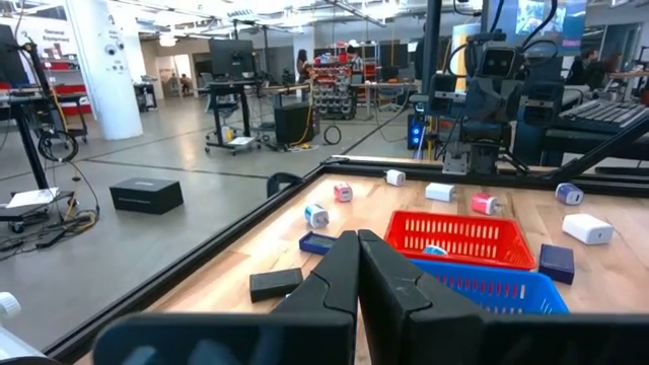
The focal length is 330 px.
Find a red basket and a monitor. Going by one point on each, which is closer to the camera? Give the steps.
Red basket: pixel (483, 241), depth: about 43.1 cm
Monitor: pixel (230, 51), depth: about 362.4 cm
Depths: 43.1 < 362.4
Closer to the camera: red basket
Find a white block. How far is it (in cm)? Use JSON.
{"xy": [584, 227], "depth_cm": 46.0}
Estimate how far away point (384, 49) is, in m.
4.832
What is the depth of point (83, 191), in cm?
320.3
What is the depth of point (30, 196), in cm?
276.1
